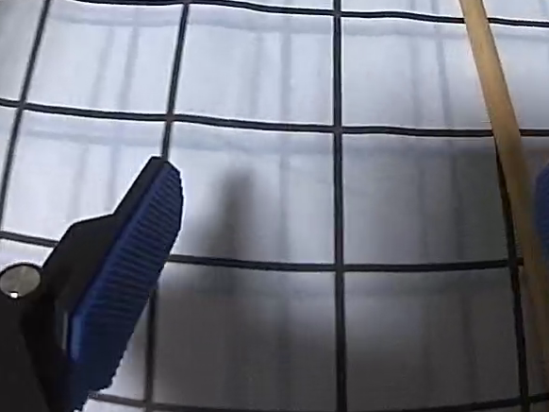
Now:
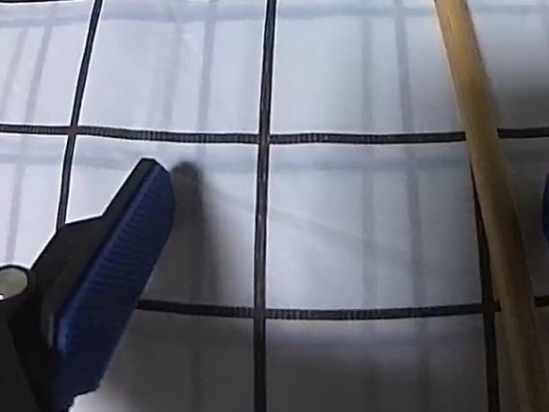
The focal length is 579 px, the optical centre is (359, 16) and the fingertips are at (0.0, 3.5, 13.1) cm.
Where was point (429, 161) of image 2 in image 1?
[465, 150]
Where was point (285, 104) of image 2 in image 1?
[352, 103]
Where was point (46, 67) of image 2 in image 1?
[137, 63]
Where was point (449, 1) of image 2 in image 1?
[479, 28]
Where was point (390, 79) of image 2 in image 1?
[433, 87]
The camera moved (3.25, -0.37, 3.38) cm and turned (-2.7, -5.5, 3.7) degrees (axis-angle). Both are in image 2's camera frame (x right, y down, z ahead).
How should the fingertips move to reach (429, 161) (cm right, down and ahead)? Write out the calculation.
Same point in image 1: (465, 150)
Lens distortion: small
Without the rotation = (465, 150) rotated by (2.7, 5.5, -3.7) degrees = (530, 115)
Shift in x = 530 - 429 = 101 px
Pixels from centre = 530 - 359 = 171 px
Depth = (focal length * move right - pixels from centre * move ahead) / shift = (579 * 3.25 - 171 * 3.38) / 101 = (1881.75 - 577.98) / 101 = 1303.77 / 101 = 12.9 cm
Right of the camera = (x - centre x) * depth / focal length = (429 - 359) * 12.9 / 579 = 1.6 cm
Down from the camera = (y - centre y) * depth / focal length = (161 - 16) * 12.9 / 579 = 3.2 cm
Offset = (right, down, depth) - fingertips = (1.6, 3.2, 12.9) - (0.0, 3.5, 13.1) = (1.6, -0.3, -0.2) cm
Between the fingers? yes
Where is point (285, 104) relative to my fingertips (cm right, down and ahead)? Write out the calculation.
Same point in image 1: (352, 103)
Lens distortion: small
Without the rotation = (352, 103) rotated by (2.7, 5.5, -3.7) degrees = (412, 74)
Shift in x = 412 - 285 = 127 px
Pixels from centre = 412 - 359 = 53 px
Depth = (focal length * move right - pixels from centre * move ahead) / shift = (579 * 3.25 - 53 * 3.38) / 127 = (1881.75 - 179.14) / 127 = 1702.61 / 127 = 13.4 cm
Right of the camera = (x - centre x) * depth / focal length = (285 - 359) * 13.4 / 579 = -1.7 cm
Down from the camera = (y - centre y) * depth / focal length = (104 - 16) * 13.4 / 579 = 2.0 cm
Offset = (right, down, depth) - fingertips = (-1.7, 2.0, 13.4) - (0.0, 3.5, 13.1) = (-1.7, -1.5, 0.3) cm
Between the fingers? maybe
